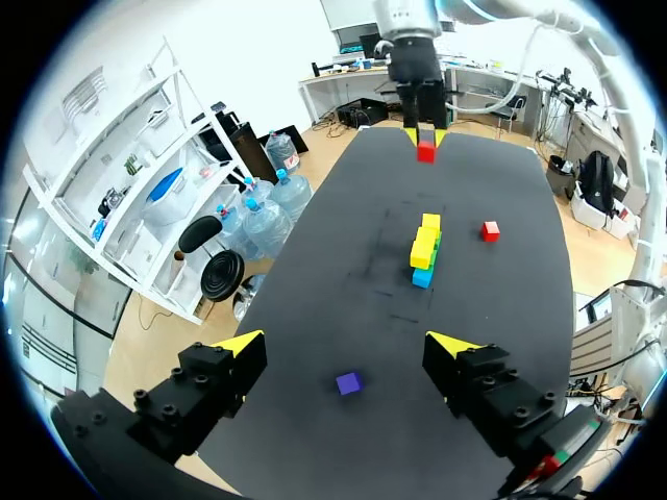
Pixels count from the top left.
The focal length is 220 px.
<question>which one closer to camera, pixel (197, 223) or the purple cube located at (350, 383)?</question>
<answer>The purple cube located at (350, 383).</answer>
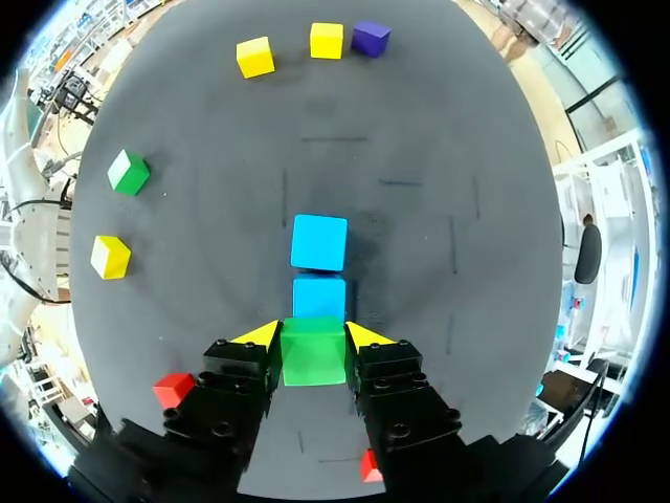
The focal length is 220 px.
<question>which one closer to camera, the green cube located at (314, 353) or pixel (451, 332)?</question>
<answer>The green cube located at (314, 353).</answer>
